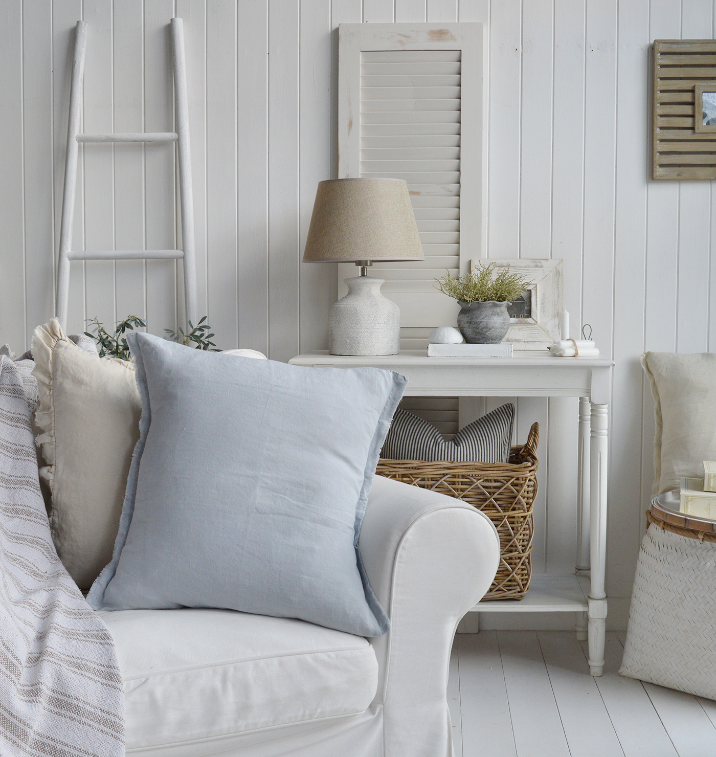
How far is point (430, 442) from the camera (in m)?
1.953
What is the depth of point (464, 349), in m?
1.958
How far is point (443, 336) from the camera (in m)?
1.996
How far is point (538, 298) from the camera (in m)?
2.219
